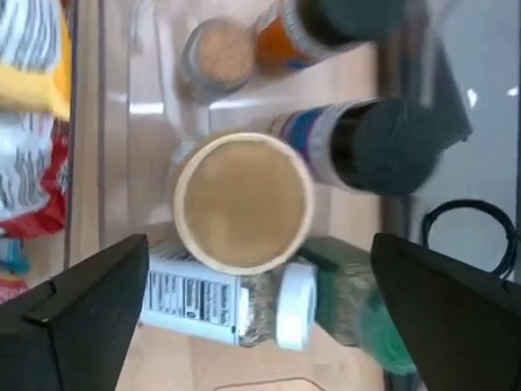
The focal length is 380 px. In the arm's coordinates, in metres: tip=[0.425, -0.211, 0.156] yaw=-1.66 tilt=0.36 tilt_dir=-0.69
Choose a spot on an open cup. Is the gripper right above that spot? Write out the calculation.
Open cup: at (242, 203)
Spot straight below the gripper: (226, 224)
Gap right in the picture ≈ 0.007 m
Gap up in the picture ≈ 0.009 m
Picture right, in the arm's axes = (cos(yaw), sin(yaw)) = (cos(-1.66), sin(-1.66)) = (-0.089, -0.996)
Picture up, in the arm's axes = (-sin(yaw), cos(yaw)) = (0.996, -0.089)
Move = gap right * picture right + gap up * picture up = 0.007 * (-0.089, -0.996) + 0.009 * (0.996, -0.089) = (0.008, -0.008) m
Goal = tip + move = (0.425, -0.211) + (0.008, -0.008) = (0.433, -0.219) m
Length of the move = sqrt(0.008^2 + (-0.008)^2) = 0.011 m
Lined up (within 0.02 m)? 0.011 < 0.02, so yes
